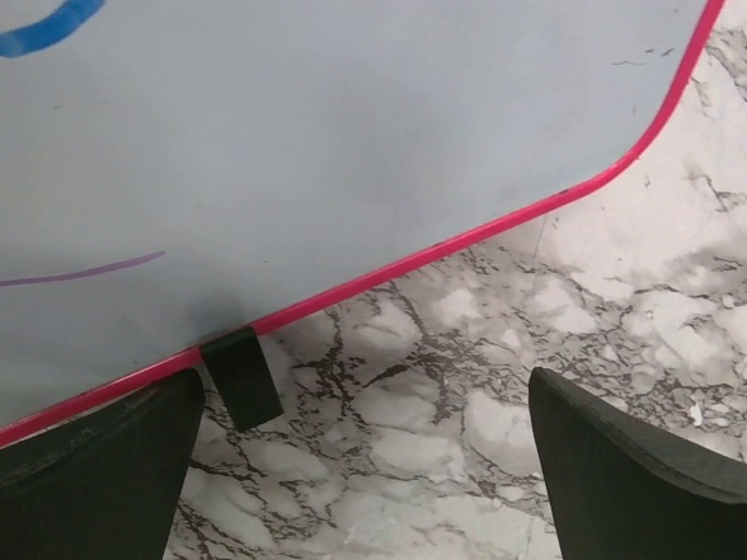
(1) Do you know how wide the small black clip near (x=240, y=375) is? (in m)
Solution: around 0.013 m
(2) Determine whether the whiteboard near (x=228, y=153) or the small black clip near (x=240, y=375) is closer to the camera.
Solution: the whiteboard
